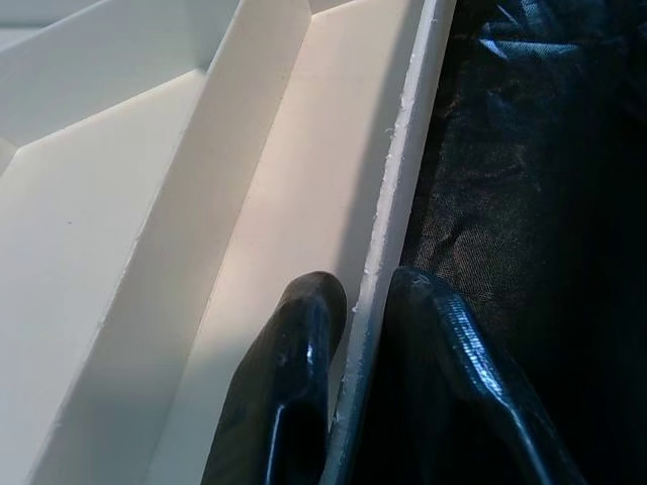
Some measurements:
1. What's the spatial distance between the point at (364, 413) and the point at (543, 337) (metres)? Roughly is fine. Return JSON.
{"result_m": 0.05}
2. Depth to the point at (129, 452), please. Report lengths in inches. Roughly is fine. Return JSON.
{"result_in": 4}
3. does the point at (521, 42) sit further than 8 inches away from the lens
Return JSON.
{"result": false}
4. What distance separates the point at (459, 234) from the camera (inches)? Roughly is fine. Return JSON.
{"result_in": 4}
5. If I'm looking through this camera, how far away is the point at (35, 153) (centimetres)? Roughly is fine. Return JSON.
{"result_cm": 24}
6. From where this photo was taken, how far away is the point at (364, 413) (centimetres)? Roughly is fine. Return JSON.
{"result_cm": 8}
